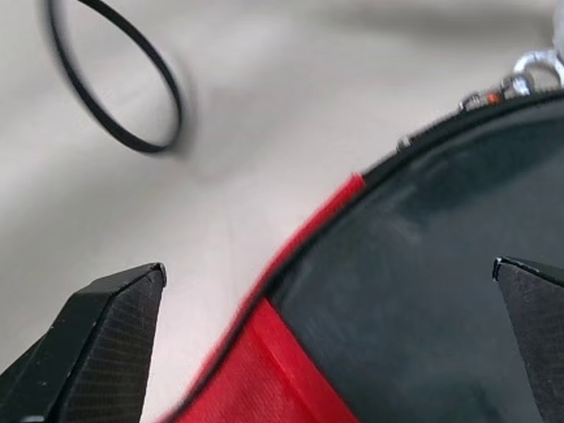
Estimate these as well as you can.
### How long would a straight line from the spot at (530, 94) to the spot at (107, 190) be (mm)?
179 millimeters

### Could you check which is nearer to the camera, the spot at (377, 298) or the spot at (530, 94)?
the spot at (377, 298)

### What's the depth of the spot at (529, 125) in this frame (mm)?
182 millimeters

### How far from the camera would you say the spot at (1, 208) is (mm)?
240 millimeters

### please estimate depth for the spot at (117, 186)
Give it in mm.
231 millimeters

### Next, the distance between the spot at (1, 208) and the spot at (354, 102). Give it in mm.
173 millimeters

